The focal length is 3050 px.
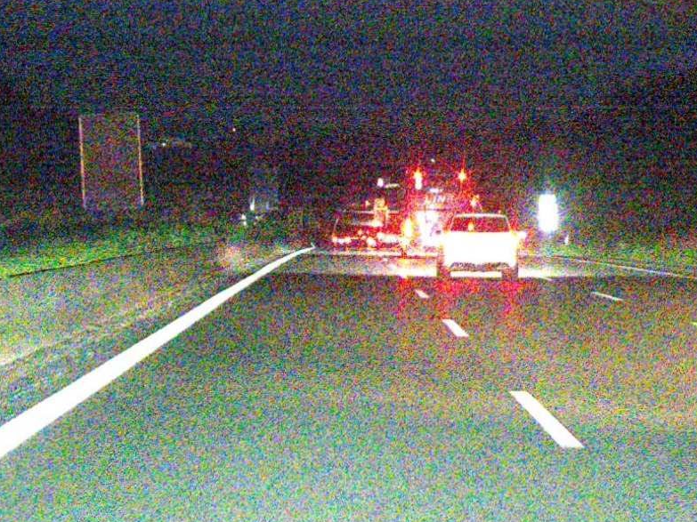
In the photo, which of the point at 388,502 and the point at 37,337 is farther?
the point at 37,337

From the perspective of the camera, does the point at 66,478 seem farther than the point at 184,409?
No

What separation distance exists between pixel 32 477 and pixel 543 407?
7.07 metres

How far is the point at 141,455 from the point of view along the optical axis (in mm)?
18634

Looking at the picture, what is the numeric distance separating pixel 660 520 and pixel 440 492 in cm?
181

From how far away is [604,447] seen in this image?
19.5 meters

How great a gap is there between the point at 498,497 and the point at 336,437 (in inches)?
154

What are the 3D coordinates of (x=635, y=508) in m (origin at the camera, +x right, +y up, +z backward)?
(1.46, -1.25, -15.56)

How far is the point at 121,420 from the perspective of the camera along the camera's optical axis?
21588mm

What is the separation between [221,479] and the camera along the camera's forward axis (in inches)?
668

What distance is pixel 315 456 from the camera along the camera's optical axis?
1854 cm

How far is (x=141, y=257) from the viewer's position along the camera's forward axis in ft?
151

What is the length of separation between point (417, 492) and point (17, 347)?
12964mm

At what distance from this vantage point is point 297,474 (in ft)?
56.6

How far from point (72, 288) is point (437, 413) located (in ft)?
44.4

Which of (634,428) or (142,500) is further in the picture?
(634,428)

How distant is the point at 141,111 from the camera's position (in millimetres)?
65461

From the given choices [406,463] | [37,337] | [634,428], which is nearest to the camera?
[406,463]

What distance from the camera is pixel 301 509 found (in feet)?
50.4

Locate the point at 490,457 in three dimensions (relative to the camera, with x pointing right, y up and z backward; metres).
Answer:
(0.87, -1.20, -18.77)

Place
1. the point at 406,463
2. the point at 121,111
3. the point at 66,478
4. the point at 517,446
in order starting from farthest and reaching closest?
the point at 121,111 → the point at 517,446 → the point at 406,463 → the point at 66,478

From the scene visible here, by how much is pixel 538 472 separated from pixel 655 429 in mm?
3841

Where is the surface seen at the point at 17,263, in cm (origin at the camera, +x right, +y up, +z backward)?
(-337, -3, -3108)
